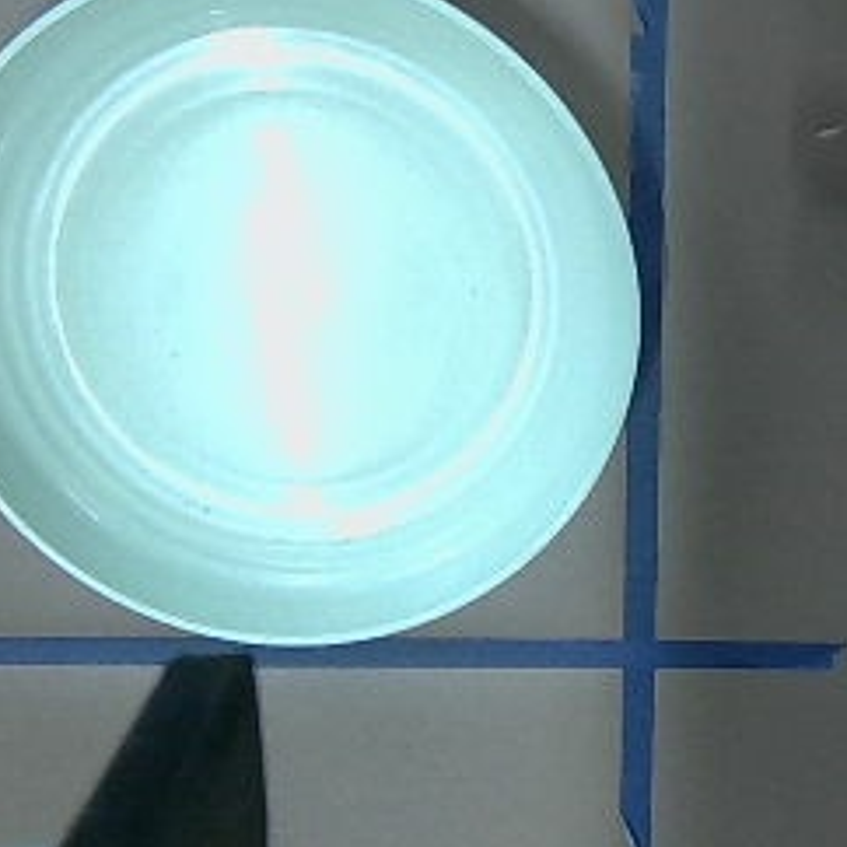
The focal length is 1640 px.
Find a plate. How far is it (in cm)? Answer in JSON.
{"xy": [278, 299], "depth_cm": 46.2}
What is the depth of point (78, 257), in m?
0.46
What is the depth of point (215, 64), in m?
0.44
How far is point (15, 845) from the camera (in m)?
0.52
